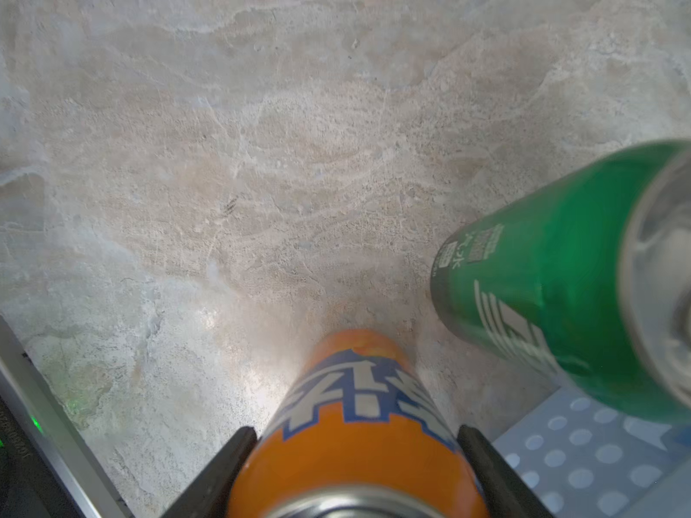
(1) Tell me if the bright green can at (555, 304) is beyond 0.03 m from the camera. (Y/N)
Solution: Y
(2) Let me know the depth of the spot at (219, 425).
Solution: 0.165 m
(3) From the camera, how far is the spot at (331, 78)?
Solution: 0.180 m
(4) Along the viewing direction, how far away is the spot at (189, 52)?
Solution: 0.181 m
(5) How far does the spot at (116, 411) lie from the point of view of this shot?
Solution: 0.167 m
